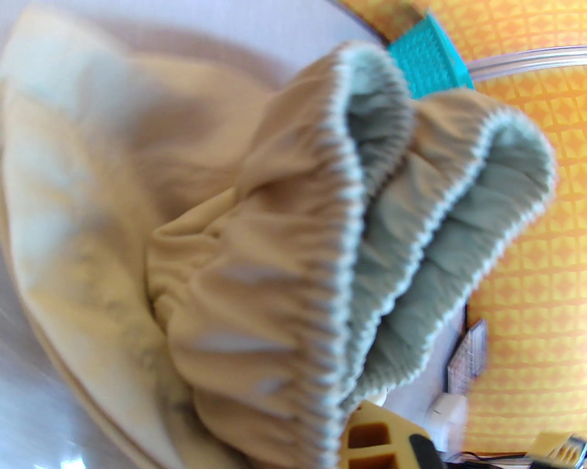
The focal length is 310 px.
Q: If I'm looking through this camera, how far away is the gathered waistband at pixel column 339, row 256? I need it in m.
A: 0.050
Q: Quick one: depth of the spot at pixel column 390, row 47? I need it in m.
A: 0.374
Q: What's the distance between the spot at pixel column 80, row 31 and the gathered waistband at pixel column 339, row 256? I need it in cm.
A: 18.1
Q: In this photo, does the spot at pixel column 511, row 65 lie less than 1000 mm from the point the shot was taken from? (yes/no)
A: yes
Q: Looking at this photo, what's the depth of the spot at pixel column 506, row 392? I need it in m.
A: 0.530
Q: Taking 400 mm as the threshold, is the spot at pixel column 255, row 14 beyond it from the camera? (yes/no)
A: no
